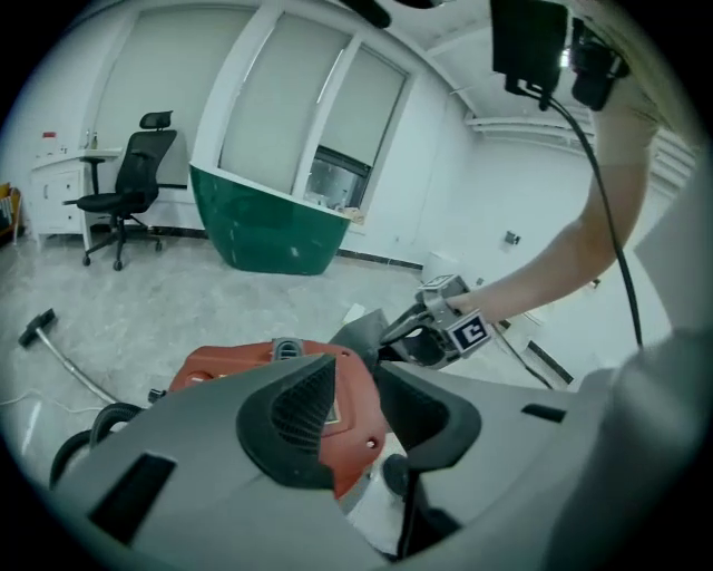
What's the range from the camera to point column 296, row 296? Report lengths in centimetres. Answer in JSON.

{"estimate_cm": 105.1}

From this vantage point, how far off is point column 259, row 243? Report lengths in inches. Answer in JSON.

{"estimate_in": 39.4}

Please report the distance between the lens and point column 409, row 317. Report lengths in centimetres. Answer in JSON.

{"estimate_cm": 29.6}

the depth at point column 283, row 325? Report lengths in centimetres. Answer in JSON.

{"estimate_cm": 79.7}

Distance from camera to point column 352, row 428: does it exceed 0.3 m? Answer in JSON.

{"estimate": false}

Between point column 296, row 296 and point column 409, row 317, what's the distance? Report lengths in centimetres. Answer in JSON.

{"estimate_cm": 89.5}

